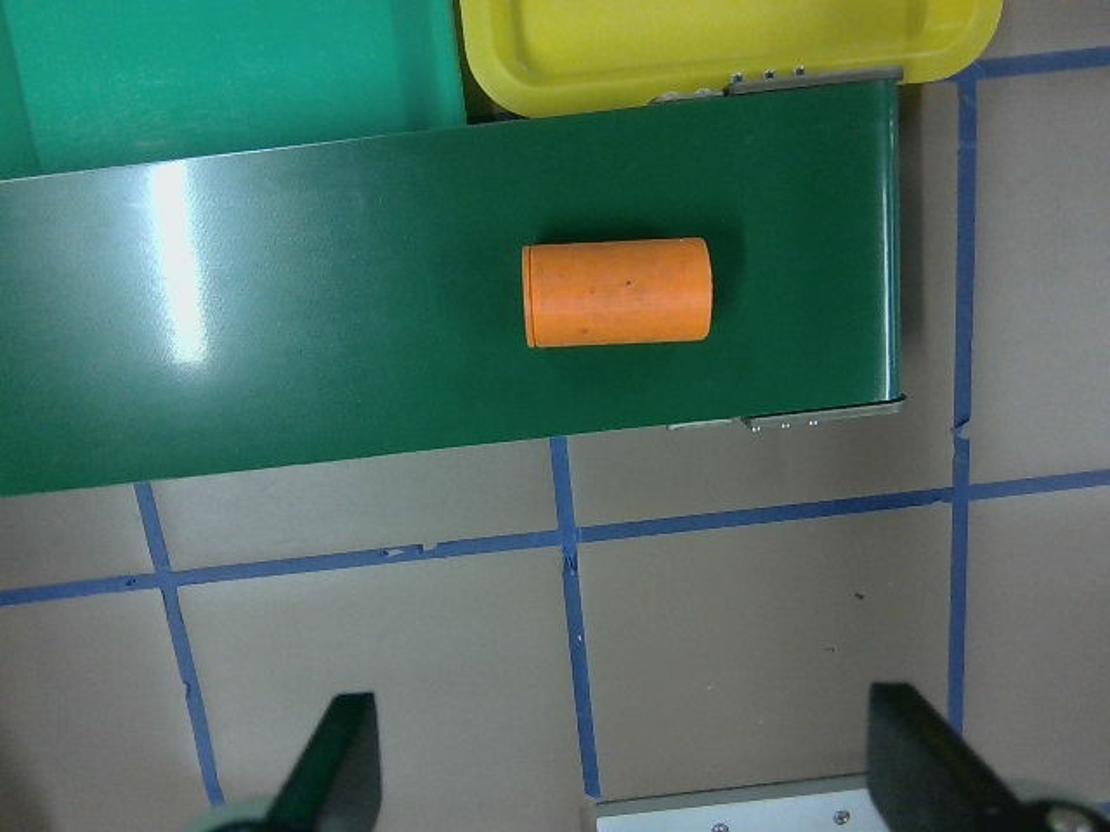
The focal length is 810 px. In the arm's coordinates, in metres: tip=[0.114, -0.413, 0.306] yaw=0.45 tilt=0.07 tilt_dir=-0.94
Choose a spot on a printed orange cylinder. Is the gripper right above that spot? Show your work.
Printed orange cylinder: at (637, 290)
Spot straight below the gripper: (573, 418)
Offset right in the picture ≈ 0.025 m
Offset up in the picture ≈ 0.075 m
Picture right, in the arm's axes = (cos(yaw), sin(yaw)) = (cos(0.45), sin(0.45)) = (0.900, 0.435)
Picture up, in the arm's axes = (-sin(yaw), cos(yaw)) = (-0.435, 0.900)
Move = offset right * picture right + offset up * picture up = 0.025 * (0.900, 0.435) + 0.075 * (-0.435, 0.900) = (-0.010, 0.078) m
New position = tip + move = (0.114, -0.413) + (-0.010, 0.078) = (0.104, -0.335) m
Distance to move = sqrt((-0.010)^2 + 0.078^2) = 0.079 m
Lined up (within 0.02 m)? 0.079 >= 0.02, so no
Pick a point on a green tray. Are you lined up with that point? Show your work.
Green tray: at (299, 304)
Spot straight below the gripper: (573, 418)
Offset right in the picture ≈ -0.130 m
Offset up in the picture ≈ 0.072 m
Picture right, in the arm's axes = (cos(yaw), sin(yaw)) = (cos(0.45), sin(0.45)) = (0.900, 0.435)
Picture up, in the arm's axes = (-sin(yaw), cos(yaw)) = (-0.435, 0.900)
Move = offset right * picture right + offset up * picture up = -0.130 * (0.900, 0.435) + 0.072 * (-0.435, 0.900) = (-0.148, 0.008) m
New position = tip + move = (0.114, -0.413) + (-0.148, 0.008) = (-0.034, -0.405) m
Distance to move = sqrt((-0.148)^2 + 0.008^2) = 0.148 m
Lined up (within 0.02 m)? 0.148 >= 0.02, so no
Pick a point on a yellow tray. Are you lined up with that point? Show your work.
Yellow tray: at (545, 56)
Spot straight below the gripper: (573, 418)
Offset right in the picture ≈ -0.011 m
Offset up in the picture ≈ 0.195 m
Picture right, in the arm's axes = (cos(yaw), sin(yaw)) = (cos(0.45), sin(0.45)) = (0.900, 0.435)
Picture up, in the arm's axes = (-sin(yaw), cos(yaw)) = (-0.435, 0.900)
Move = offset right * picture right + offset up * picture up = -0.011 * (0.900, 0.435) + 0.195 * (-0.435, 0.900) = (-0.095, 0.171) m
New position = tip + move = (0.114, -0.413) + (-0.095, 0.171) = (0.019, -0.242) m
Distance to move = sqrt((-0.095)^2 + 0.171^2) = 0.196 m
Lined up (within 0.02 m)? 0.196 >= 0.02, so no
